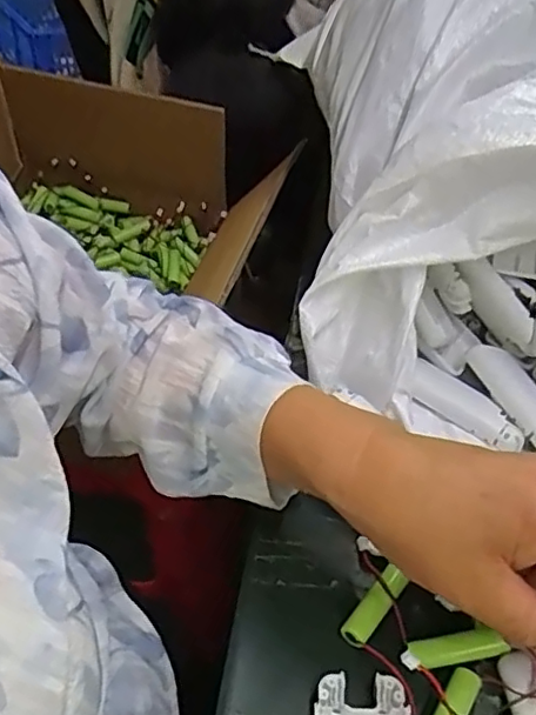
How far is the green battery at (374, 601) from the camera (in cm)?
35.5
